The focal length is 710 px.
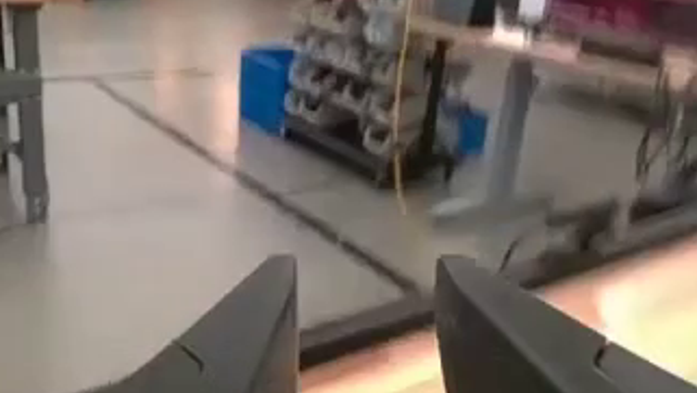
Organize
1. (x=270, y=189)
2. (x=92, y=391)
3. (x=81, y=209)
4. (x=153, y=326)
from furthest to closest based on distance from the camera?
(x=270, y=189) > (x=81, y=209) > (x=153, y=326) > (x=92, y=391)

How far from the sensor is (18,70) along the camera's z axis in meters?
2.424

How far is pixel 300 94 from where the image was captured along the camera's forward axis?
12.202 feet

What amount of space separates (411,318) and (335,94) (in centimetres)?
303.9

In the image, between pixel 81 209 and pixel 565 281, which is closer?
pixel 565 281

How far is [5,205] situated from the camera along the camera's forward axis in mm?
2714

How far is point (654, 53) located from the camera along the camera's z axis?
2.296 m

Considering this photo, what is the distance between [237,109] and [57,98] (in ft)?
3.662

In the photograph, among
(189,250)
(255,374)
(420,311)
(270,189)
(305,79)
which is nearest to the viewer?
(255,374)

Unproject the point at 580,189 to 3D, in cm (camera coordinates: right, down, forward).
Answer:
(112.7, -3.5, 350.1)

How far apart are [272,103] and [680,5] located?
2.926 meters

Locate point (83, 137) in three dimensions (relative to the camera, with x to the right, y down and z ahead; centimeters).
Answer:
(-138.7, -30.7, 358.4)

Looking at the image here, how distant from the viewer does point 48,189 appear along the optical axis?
2.887 metres

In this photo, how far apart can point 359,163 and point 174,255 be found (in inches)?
47.43

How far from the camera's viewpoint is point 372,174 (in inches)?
136.10

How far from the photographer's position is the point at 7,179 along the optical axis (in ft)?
9.772

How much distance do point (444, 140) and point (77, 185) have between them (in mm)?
1727

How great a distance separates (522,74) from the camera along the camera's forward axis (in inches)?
116.98

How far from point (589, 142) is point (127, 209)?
2753 mm

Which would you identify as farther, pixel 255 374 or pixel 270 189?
pixel 270 189

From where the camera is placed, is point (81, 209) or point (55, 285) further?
point (81, 209)

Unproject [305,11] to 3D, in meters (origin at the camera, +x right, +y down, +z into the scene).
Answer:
(-0.231, -0.962, 3.621)

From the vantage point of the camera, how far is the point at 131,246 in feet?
8.231
